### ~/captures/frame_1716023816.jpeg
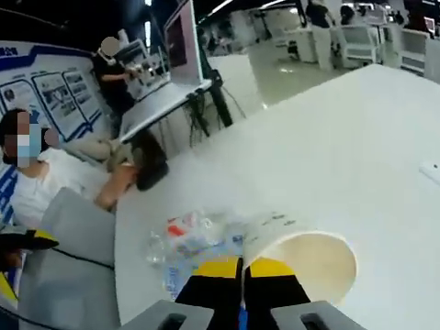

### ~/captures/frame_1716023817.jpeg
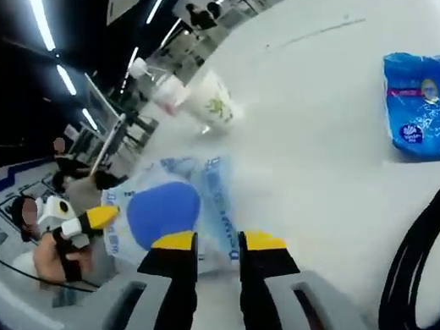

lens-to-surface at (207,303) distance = 5.1 in
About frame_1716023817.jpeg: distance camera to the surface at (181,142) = 15.3 in
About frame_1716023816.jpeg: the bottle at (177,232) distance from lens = 10.0 in
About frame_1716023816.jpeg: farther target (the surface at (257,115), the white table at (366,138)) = The surface at (257,115)
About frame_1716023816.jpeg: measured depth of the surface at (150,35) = 135.6 in
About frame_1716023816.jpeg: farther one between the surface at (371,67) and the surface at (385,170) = The surface at (371,67)
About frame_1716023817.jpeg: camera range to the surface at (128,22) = 110.9 in
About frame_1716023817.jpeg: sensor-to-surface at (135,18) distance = 114.1 in
